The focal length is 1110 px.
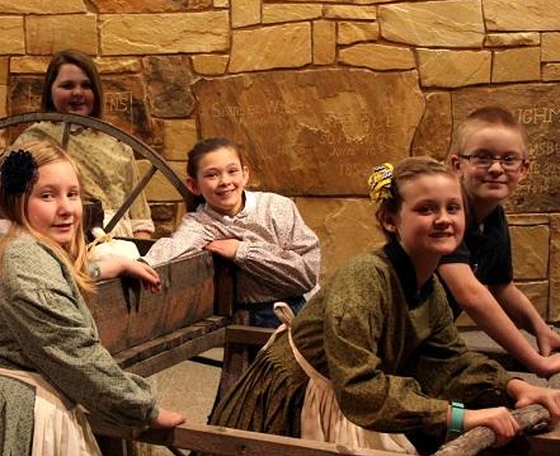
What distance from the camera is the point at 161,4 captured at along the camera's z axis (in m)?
4.38

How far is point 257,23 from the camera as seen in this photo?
172 inches

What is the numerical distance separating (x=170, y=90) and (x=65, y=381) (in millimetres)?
2692

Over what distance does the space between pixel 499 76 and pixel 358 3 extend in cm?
63

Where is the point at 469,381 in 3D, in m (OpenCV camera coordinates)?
(0.35, 0.29, 2.09)

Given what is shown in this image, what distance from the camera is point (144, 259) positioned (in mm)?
2533

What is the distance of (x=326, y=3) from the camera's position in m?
4.37

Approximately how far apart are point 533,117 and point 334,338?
2804 millimetres

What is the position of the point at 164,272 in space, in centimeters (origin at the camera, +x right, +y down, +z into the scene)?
(-25, 10, 237)

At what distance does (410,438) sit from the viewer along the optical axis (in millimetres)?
2135

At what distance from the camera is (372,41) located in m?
4.40

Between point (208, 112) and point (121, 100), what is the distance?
35 cm

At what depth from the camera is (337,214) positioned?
14.6 ft

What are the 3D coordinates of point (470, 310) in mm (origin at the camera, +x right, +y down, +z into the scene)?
(372, 161, 2180)

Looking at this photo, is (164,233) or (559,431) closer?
(559,431)

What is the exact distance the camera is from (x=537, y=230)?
4492 millimetres

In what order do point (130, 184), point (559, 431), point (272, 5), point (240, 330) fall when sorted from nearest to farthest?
point (559, 431) < point (240, 330) < point (130, 184) < point (272, 5)

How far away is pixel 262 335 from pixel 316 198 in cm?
208

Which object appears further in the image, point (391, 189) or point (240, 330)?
point (240, 330)

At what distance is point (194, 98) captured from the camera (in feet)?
14.5

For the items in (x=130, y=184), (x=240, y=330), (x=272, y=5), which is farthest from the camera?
(x=272, y=5)

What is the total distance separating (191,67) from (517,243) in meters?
1.49
